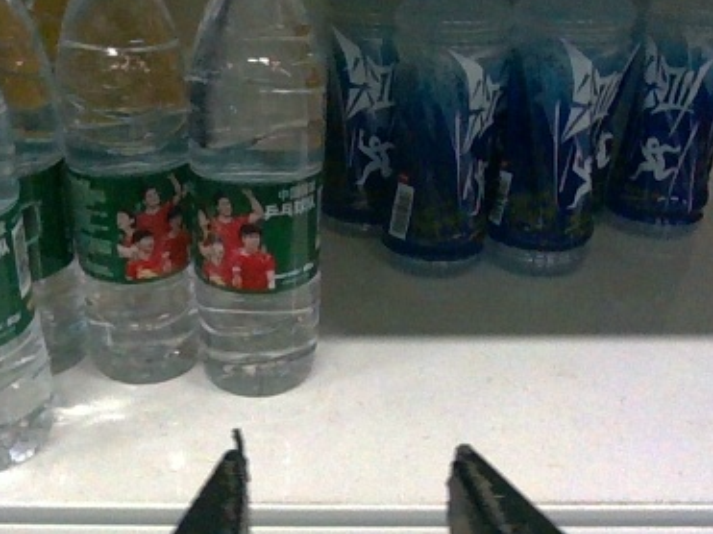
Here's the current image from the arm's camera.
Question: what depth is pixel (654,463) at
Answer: It's about 36.2 centimeters away.

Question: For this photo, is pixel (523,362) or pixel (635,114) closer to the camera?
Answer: Pretty sure it's pixel (523,362).

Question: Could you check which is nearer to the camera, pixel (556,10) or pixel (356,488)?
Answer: I'd say pixel (356,488).

